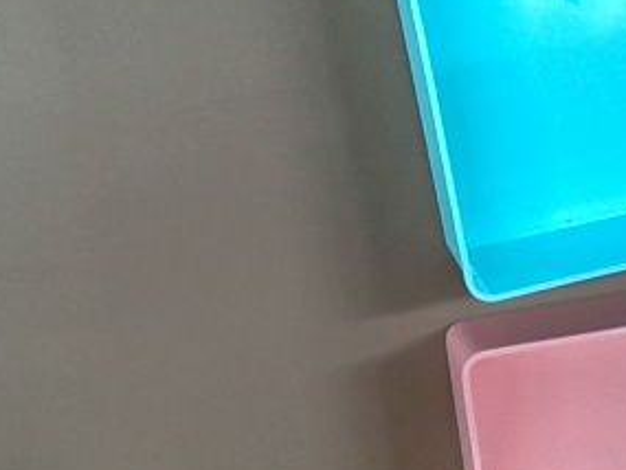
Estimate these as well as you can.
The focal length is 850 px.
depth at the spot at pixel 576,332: 0.488 meters
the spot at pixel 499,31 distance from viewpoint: 0.557 meters
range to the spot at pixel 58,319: 0.569 meters
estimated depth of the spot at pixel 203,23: 0.546 meters
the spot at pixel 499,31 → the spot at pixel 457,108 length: 0.055 meters
